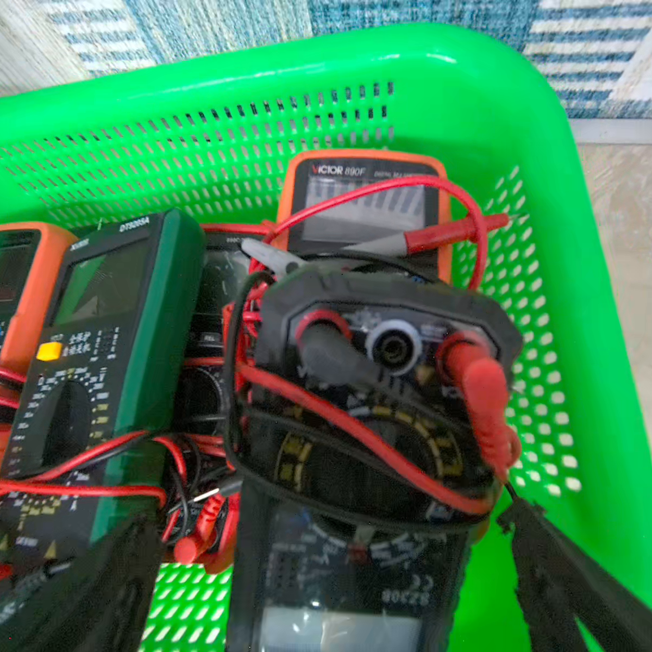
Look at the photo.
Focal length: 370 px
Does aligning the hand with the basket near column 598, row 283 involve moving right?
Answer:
yes
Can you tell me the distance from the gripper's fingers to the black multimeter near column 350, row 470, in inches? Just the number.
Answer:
0.6
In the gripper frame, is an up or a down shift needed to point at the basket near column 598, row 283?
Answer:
up
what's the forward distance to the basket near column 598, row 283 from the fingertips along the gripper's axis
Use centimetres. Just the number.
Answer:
6.3
